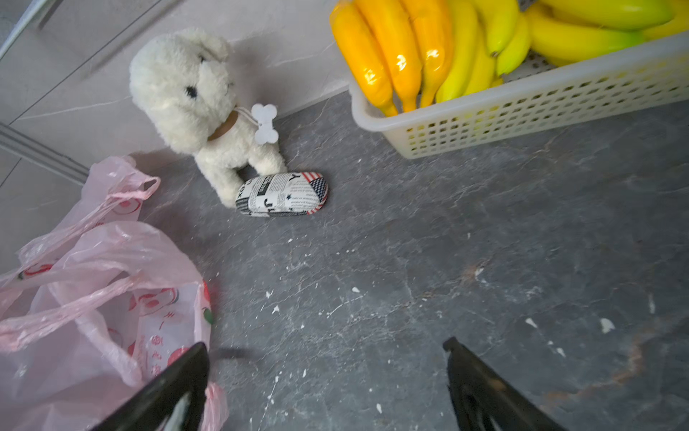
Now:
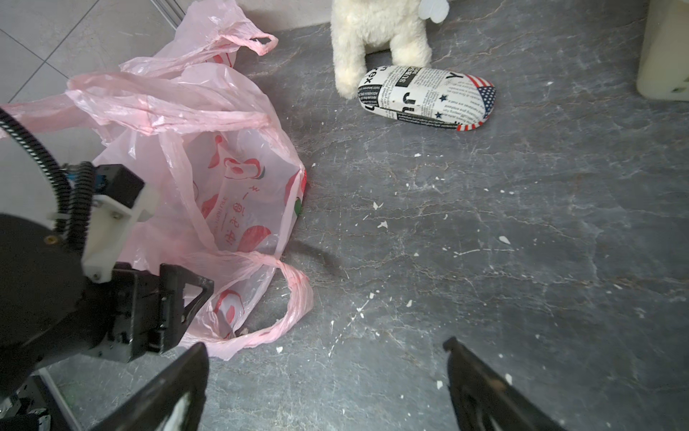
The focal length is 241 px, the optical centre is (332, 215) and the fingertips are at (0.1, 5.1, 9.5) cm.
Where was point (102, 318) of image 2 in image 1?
out of view
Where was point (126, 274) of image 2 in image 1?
out of view
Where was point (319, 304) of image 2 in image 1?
[238, 407]
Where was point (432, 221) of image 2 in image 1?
[308, 292]
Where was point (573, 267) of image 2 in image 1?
[398, 295]
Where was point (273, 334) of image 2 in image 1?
out of view
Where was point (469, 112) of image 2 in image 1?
[307, 202]
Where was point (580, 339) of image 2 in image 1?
[413, 352]
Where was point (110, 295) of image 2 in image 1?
out of view
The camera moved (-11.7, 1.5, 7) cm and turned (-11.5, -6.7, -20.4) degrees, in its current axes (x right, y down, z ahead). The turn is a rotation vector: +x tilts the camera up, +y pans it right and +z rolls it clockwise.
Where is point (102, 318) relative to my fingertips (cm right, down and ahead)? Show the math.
Same point in image 1: out of view, so can't triangulate
Depth: about 17.8 cm
Right of the camera: about -16.9 cm
Down from the camera: about 7.0 cm
From the fingertips = (right, down, depth) - fingertips = (-16.9, 7.0, 17.8) - (0.1, 5.1, 9.5) = (-17.0, 1.9, 8.3) cm
Is that point where the fingertips would close? no
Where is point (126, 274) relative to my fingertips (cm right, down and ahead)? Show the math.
Same point in image 1: out of view, so can't triangulate
Depth: about 18.5 cm
Right of the camera: about -15.7 cm
Down from the camera: about 4.2 cm
From the fingertips = (right, down, depth) - fingertips = (-15.7, 4.2, 18.5) - (0.1, 5.1, 9.5) = (-15.8, -0.9, 9.0) cm
Is that point where the fingertips would close? no
